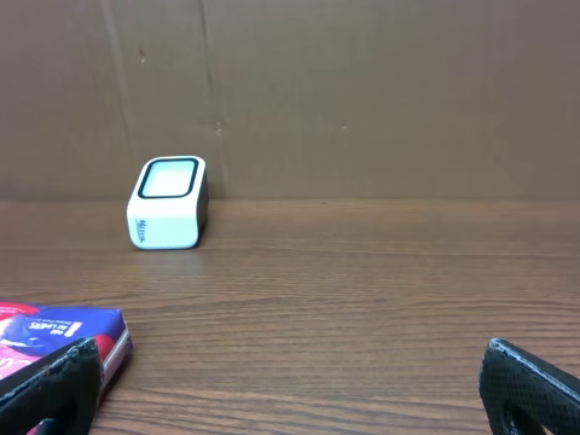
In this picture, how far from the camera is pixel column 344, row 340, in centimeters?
35.1
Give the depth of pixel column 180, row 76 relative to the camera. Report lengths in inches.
22.7
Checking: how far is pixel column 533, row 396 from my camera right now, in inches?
2.9
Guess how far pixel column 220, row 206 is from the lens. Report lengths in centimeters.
63.4
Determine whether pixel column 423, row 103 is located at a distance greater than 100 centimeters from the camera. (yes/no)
No
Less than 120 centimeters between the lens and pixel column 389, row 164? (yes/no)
Yes
